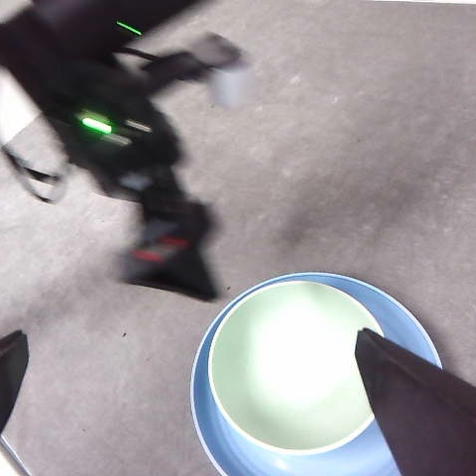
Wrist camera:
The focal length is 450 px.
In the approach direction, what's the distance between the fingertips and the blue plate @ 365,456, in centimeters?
15 cm
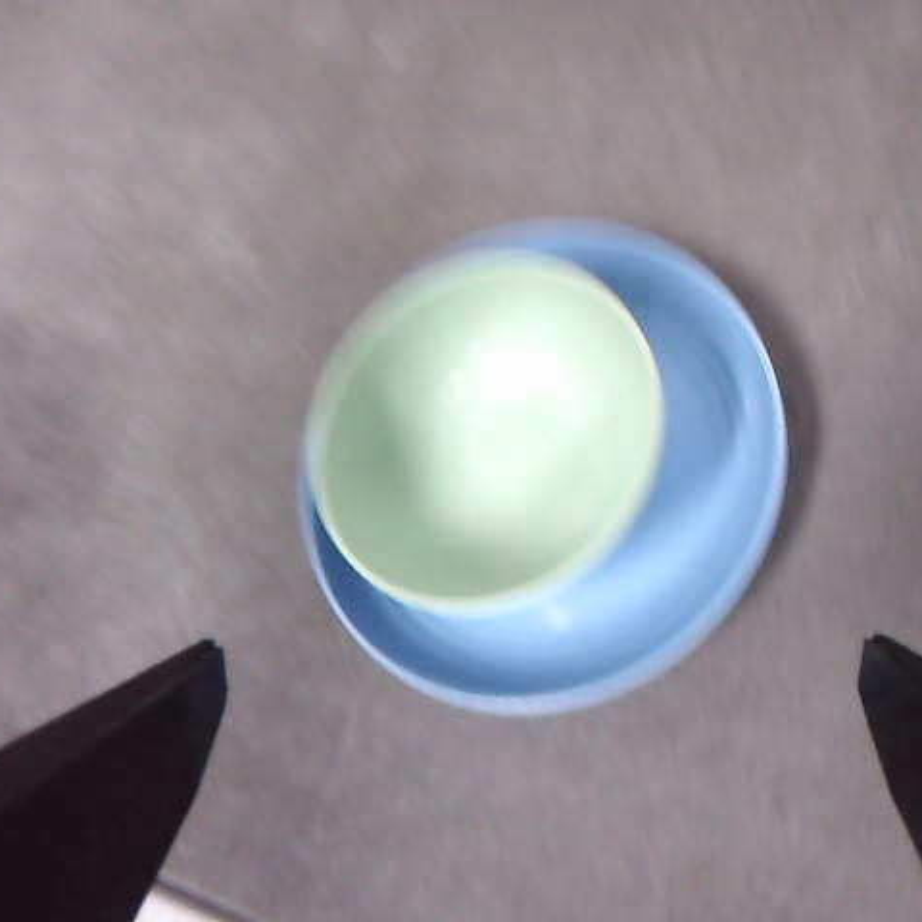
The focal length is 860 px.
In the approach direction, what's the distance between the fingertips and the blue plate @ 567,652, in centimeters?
18 cm
